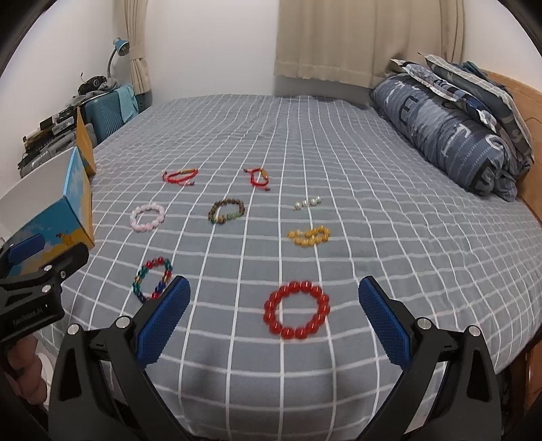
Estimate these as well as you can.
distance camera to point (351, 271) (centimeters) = 26
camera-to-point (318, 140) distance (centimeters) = 68
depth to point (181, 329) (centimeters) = 19
